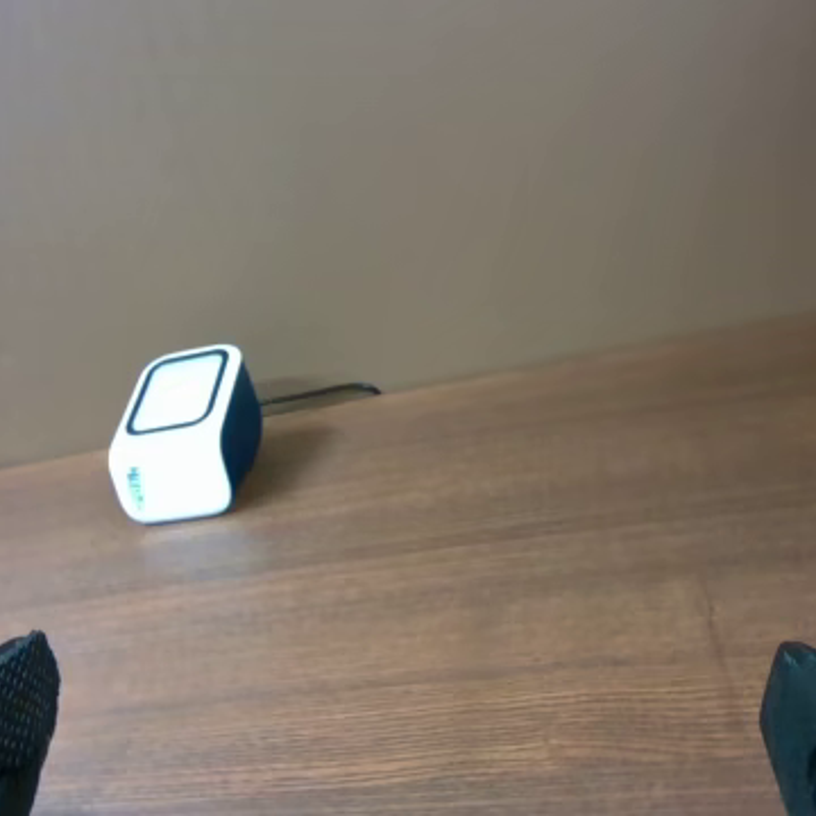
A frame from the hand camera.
Input: Where does the white barcode scanner sit, left or right, with respect to the gripper?
1) left
2) right
Output: 1
Input: Would a 40 inches advance of the TCP along its approach vector fall short of the white barcode scanner?
1) No
2) Yes
Output: 1
